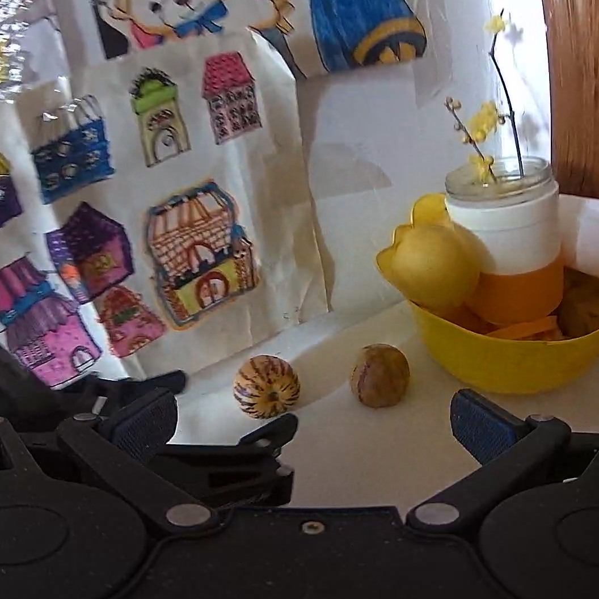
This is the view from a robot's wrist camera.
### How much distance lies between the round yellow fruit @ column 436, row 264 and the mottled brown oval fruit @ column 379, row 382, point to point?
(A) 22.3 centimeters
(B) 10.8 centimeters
(B)

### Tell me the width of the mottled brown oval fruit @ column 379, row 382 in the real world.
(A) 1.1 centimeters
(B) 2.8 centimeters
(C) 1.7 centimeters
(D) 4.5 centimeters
(D)

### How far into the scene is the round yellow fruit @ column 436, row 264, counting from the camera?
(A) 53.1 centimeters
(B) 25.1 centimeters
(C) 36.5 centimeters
(B)

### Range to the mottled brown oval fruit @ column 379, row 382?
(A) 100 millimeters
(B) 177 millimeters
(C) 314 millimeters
(C)

